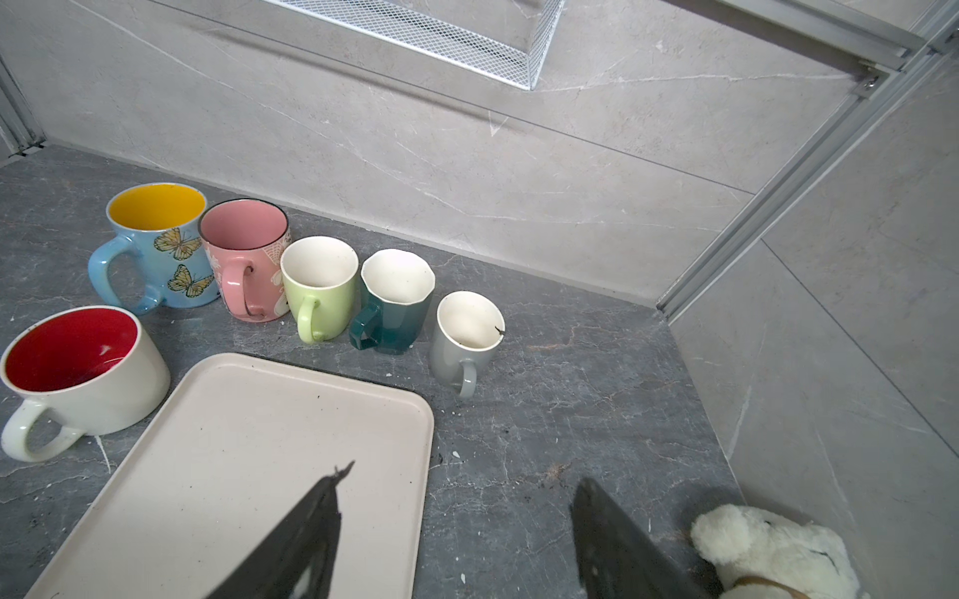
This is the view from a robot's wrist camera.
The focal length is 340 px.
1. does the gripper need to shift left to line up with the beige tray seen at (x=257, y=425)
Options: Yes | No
Yes
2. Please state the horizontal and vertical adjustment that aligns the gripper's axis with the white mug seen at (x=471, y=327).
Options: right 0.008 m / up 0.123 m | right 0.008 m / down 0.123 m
right 0.008 m / down 0.123 m
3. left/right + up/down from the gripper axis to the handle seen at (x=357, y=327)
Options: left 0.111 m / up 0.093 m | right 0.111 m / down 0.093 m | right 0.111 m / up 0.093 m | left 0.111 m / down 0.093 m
left 0.111 m / down 0.093 m
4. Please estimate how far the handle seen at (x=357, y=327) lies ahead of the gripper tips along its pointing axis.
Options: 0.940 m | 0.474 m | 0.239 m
0.239 m
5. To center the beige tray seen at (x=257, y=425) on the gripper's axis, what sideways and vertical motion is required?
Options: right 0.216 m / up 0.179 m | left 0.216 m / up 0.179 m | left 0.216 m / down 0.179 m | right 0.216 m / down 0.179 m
left 0.216 m / down 0.179 m
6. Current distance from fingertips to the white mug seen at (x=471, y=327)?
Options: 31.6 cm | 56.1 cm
31.6 cm
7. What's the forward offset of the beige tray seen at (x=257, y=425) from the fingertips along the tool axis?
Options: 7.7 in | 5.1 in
7.7 in
